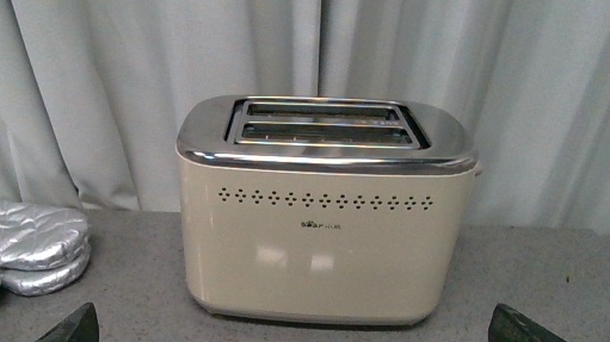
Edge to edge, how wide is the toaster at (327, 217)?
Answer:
Approximately 23.4 centimeters.
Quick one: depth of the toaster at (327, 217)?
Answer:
Maybe 38.7 centimeters.
